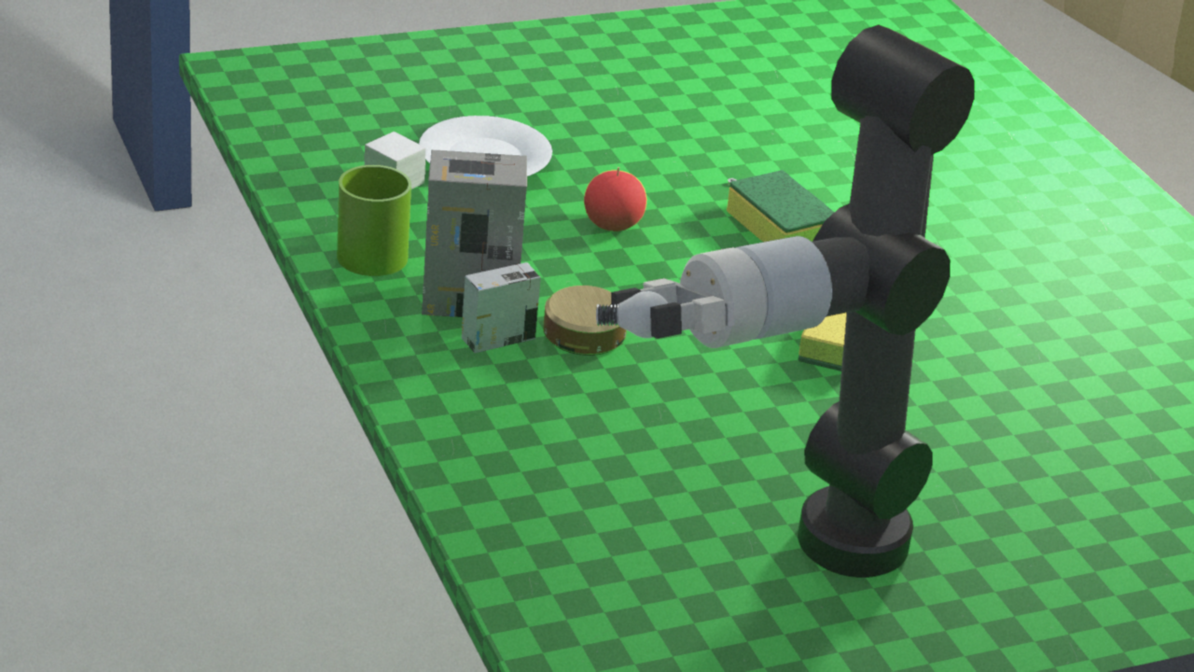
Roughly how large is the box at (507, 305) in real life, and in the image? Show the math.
Real size ≈ 7.8 cm
Endpoints: (463, 315), (538, 299)
Size in the image = √((538 - 463)² + (315 - 299)²) = 77 px
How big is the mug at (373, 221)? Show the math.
Real size ≈ 11.8 cm
Endpoints: (372, 275), (375, 165)
Size in the image = √((375 - 372)² + (275 - 165)²) = 110 px
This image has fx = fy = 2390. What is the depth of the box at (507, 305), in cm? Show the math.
Depth = focal length × real size / size in the image = 2390 × 7.8 / 77 = 242.1 cm
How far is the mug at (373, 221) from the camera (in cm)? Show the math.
Depth = focal length × real size / size in the image = 2390 × 11.8 / 110 = 256.4 cm
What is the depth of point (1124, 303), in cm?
259.0
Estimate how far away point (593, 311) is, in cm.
242.3
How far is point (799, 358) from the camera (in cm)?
243.8
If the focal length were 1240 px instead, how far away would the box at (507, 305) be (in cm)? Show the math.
Depth = focal length × real size / size in the image = 1240 × 7.8 / 77 = 125.6 cm
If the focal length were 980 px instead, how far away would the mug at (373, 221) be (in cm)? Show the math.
Depth = focal length × real size / size in the image = 980 × 11.8 / 110 = 105.1 cm
